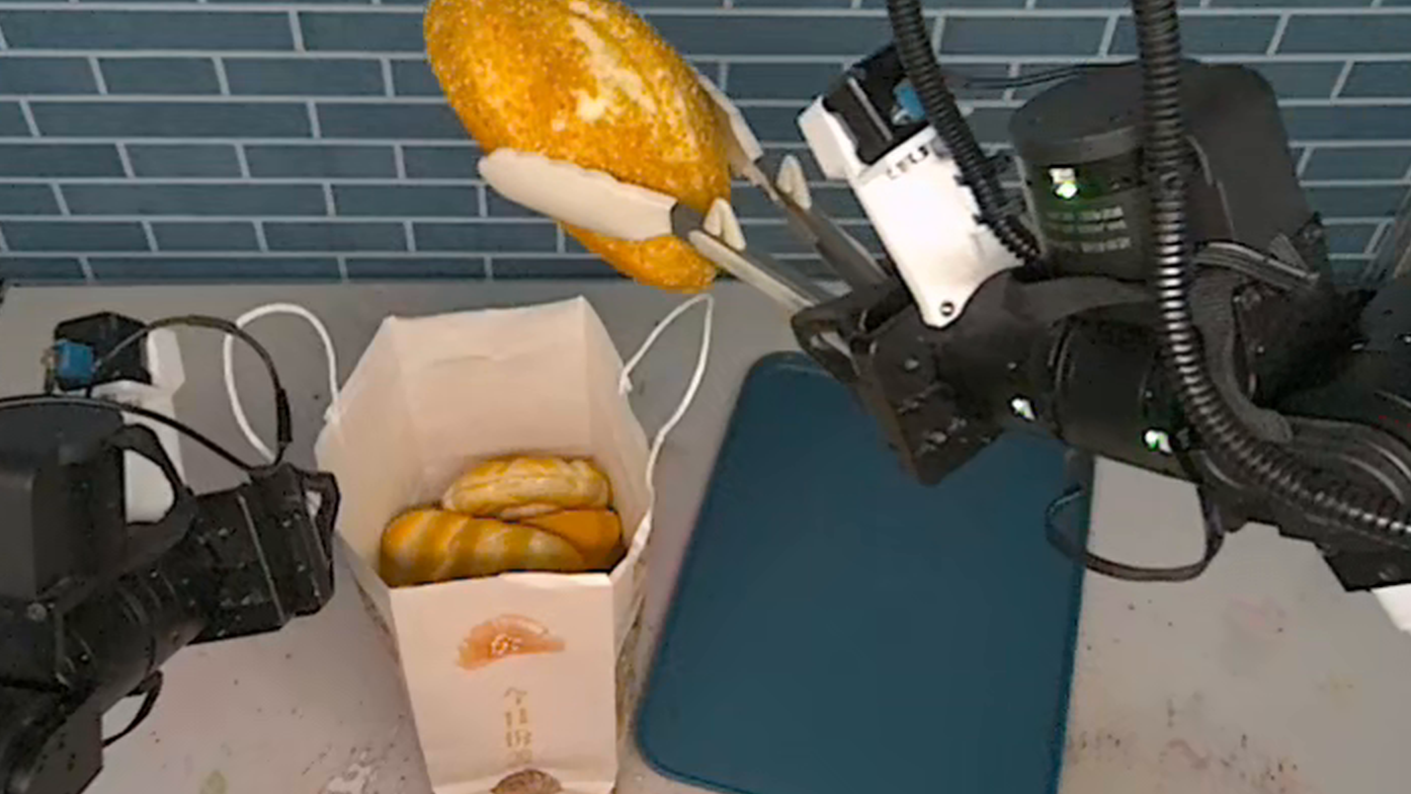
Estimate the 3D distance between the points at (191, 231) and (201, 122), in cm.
12.6
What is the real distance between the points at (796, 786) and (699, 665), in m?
0.11
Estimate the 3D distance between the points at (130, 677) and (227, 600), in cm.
6.9
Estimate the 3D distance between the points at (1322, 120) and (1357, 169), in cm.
6.7
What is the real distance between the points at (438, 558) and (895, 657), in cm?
32.8
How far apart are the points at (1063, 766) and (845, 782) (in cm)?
14.3
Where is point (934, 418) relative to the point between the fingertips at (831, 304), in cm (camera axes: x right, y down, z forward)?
2.5, 4.8, -8.7
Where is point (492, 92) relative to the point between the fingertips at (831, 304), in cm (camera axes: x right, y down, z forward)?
-14.4, -9.5, 2.6
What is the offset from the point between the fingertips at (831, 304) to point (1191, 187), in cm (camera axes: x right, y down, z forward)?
6.7, -1.4, -22.1
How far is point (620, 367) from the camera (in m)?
0.83
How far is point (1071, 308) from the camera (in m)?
0.45
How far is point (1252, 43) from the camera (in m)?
1.11
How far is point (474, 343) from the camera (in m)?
0.88
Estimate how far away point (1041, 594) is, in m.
1.03
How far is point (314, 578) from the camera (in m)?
0.65
